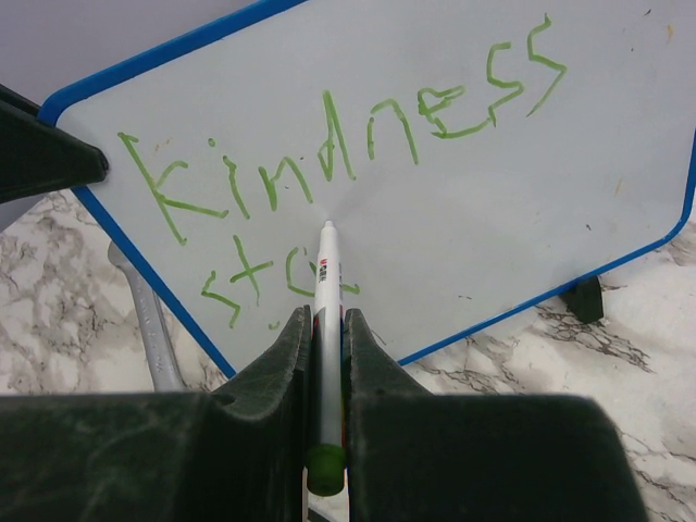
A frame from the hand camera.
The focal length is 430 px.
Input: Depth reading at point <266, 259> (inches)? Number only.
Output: 8.1
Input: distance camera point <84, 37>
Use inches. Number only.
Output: 18.0
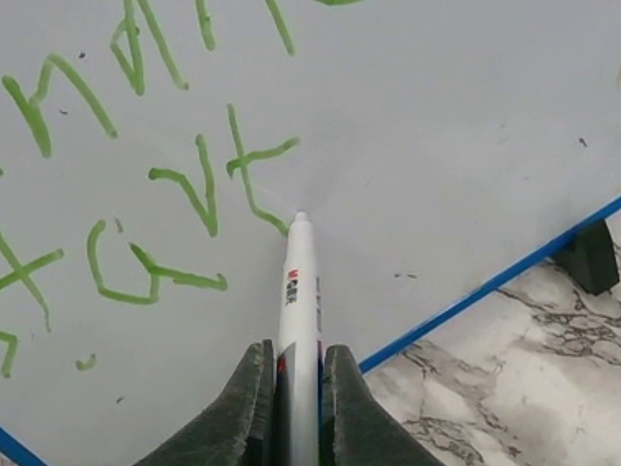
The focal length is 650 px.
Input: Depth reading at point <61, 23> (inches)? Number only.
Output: 6.1
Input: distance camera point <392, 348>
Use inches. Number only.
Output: 9.9
